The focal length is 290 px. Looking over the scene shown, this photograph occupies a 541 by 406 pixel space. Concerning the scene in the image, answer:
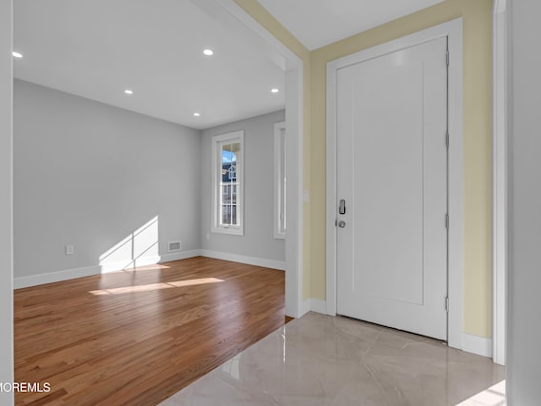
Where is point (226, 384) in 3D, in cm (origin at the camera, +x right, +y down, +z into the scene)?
(-26, 107, 168)

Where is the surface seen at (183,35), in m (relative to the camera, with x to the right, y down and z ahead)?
(-0.82, -1.56, 2.64)

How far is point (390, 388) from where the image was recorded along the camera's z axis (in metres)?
1.69

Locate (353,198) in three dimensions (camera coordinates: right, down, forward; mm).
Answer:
(749, -44, 2643)

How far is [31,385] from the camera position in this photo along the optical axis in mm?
1652

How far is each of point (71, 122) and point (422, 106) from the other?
443cm

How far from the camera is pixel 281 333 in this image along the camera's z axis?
2.39m

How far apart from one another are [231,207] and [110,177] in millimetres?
2197

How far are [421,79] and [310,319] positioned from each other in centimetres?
225

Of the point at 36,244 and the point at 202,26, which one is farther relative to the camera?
the point at 36,244

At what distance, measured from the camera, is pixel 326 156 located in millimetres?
2769

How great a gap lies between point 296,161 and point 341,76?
2.90 ft

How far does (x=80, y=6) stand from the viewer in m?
2.23

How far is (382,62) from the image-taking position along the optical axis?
8.20 feet

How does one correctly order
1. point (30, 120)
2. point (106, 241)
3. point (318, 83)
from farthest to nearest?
point (106, 241)
point (30, 120)
point (318, 83)

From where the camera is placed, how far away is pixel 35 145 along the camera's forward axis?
367 centimetres

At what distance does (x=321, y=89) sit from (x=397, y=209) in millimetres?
1345

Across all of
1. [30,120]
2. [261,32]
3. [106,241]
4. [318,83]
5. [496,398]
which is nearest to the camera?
[496,398]

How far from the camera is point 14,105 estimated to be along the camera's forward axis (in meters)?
3.47

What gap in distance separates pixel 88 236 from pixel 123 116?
2.00 meters

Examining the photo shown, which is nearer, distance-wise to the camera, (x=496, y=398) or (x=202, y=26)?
(x=496, y=398)

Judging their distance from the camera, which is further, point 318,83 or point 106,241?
point 106,241

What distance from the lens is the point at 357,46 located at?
2.63 meters
